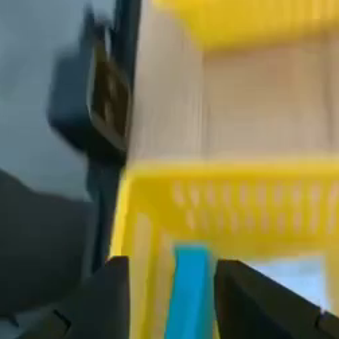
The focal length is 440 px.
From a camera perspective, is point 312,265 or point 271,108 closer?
point 312,265

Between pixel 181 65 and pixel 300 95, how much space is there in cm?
7.4

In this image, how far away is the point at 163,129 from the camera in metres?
0.259

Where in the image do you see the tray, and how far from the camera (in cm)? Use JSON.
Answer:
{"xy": [275, 176], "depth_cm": 17.1}

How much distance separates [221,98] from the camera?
0.257 metres

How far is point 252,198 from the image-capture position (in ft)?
0.611

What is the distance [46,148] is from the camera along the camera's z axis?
110.5 cm

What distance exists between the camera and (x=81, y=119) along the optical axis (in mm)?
217

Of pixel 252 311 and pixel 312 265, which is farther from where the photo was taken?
pixel 312 265

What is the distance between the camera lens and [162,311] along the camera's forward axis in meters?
0.204

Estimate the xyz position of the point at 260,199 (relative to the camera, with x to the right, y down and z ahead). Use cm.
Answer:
(3.7, 1.3, 18.7)

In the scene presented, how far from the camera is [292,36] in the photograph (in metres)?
0.260

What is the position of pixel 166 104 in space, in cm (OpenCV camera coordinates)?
(-0.3, -3.9, 26.6)

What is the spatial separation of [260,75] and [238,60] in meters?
0.018

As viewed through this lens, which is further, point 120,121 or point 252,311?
point 120,121

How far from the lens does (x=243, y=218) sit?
0.202 metres

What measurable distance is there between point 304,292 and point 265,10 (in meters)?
0.148

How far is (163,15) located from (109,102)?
0.091 metres
